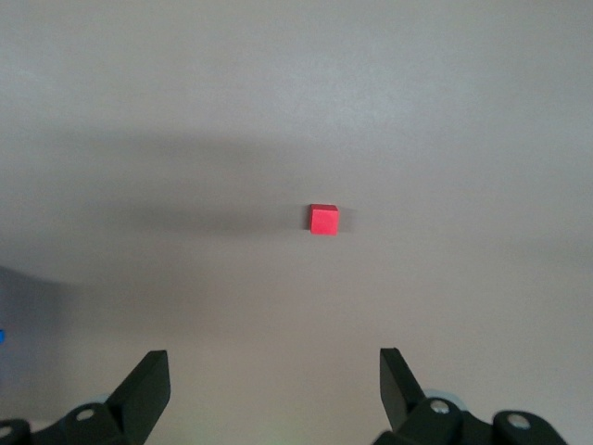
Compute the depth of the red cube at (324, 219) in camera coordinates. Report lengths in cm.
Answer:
48.6 centimetres
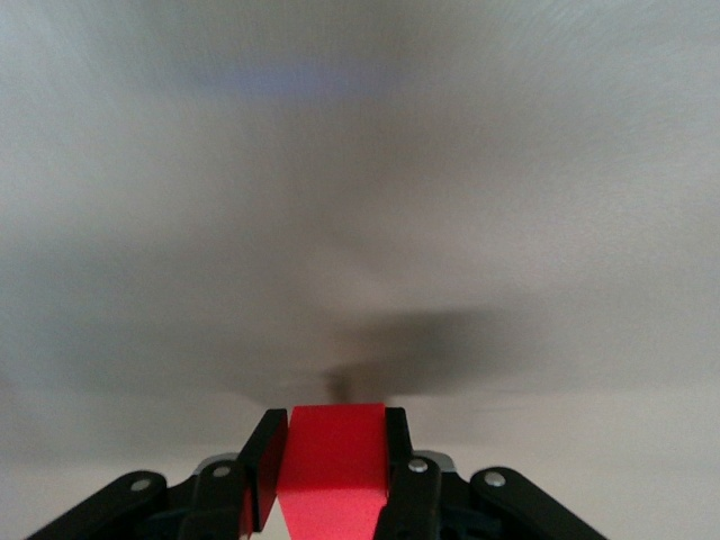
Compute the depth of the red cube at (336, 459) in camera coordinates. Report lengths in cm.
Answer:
13.7 centimetres
